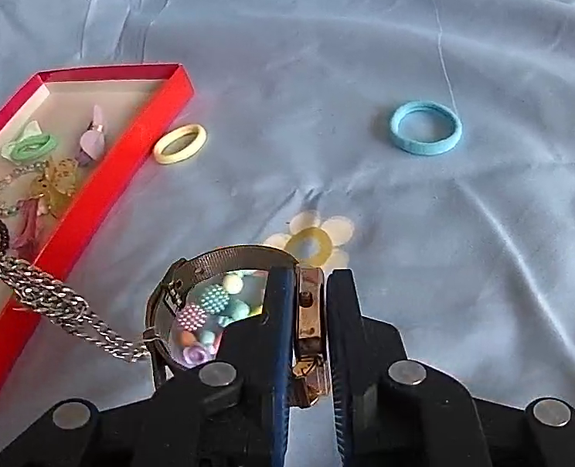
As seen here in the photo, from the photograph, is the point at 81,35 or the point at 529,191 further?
the point at 81,35

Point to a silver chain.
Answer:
(40, 293)

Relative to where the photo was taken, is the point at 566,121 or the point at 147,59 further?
the point at 147,59

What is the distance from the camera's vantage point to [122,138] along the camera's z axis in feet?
0.996

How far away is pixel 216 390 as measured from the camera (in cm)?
8.0

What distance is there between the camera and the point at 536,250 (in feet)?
0.582

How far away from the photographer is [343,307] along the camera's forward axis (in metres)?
0.107

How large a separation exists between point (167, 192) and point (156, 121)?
0.227ft

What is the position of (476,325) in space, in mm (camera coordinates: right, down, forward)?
(71, 37, 170)

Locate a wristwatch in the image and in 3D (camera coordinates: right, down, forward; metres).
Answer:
(308, 316), at (0.005, 0.021, 0.118)

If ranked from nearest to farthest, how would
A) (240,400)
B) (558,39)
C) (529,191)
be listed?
(240,400)
(529,191)
(558,39)

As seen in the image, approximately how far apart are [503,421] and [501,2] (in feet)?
0.931

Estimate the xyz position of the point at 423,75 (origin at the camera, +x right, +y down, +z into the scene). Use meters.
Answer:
(0.080, -0.091, 0.260)

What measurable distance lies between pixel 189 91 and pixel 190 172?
93 mm

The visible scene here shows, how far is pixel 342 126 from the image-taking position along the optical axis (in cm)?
26.8

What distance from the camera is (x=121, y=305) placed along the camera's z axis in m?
0.241

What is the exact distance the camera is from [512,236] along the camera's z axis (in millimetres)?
186

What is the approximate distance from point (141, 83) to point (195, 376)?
346 millimetres

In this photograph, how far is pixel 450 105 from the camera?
0.242 m
